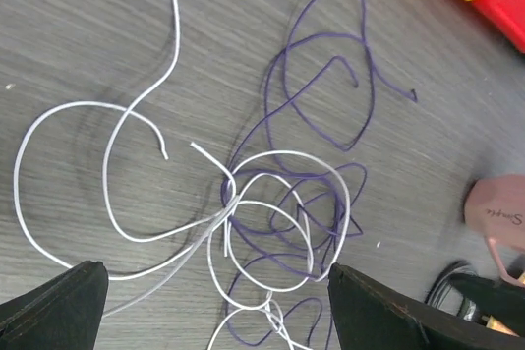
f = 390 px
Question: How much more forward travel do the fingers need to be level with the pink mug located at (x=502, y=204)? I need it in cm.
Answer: 17.7

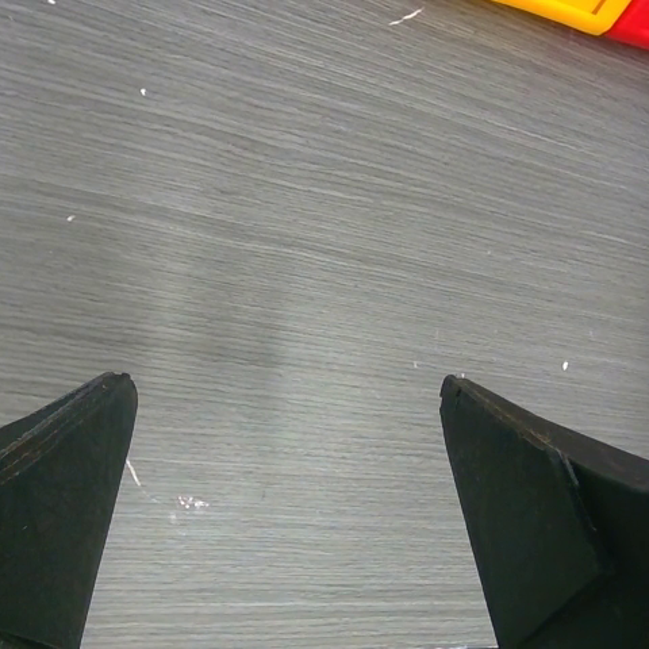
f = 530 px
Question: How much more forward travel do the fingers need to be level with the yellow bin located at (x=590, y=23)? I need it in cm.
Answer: 25.2

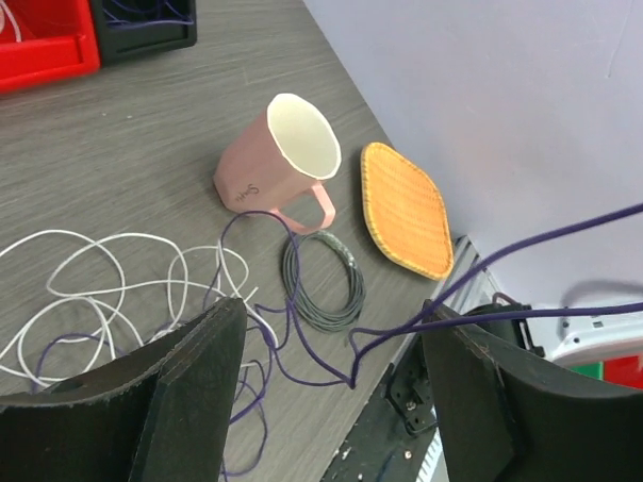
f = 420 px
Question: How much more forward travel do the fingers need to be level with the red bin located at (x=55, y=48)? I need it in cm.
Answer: 23.5

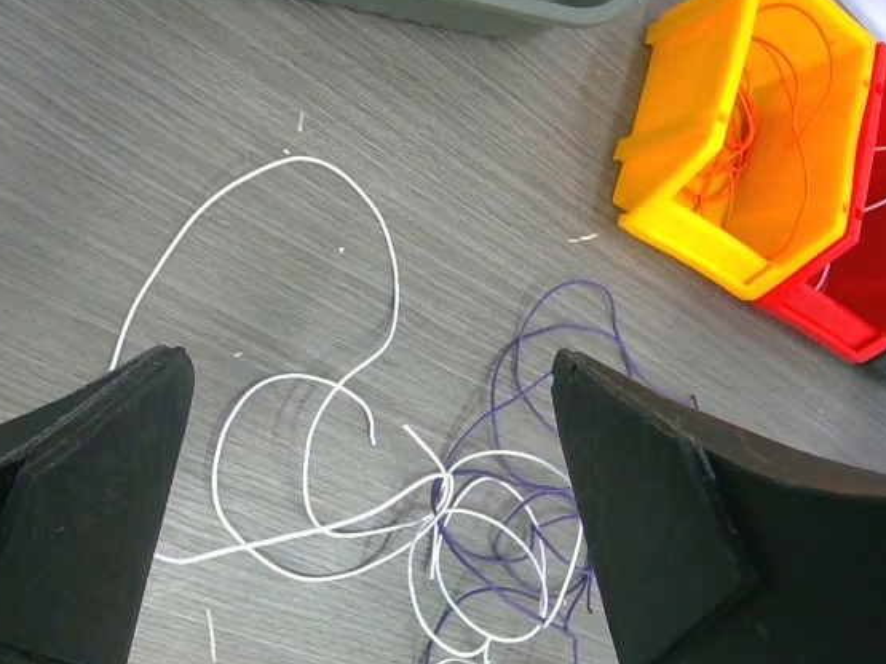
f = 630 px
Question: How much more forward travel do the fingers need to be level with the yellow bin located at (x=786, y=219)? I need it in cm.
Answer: 20.2

